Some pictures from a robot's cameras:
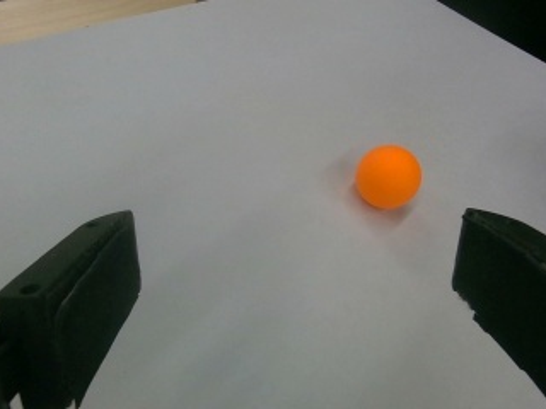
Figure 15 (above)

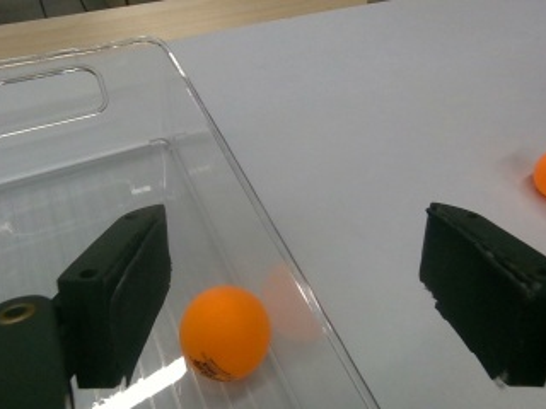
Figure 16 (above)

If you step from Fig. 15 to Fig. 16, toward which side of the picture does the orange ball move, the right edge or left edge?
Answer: left edge
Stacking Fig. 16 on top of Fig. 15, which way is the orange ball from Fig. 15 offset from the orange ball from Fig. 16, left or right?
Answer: right
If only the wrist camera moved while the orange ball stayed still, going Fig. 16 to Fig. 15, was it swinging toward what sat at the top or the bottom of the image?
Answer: the bottom
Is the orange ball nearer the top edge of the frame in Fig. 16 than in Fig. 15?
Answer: no
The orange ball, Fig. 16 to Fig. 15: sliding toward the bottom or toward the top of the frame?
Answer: toward the top
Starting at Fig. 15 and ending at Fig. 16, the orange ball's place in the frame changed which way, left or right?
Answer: left
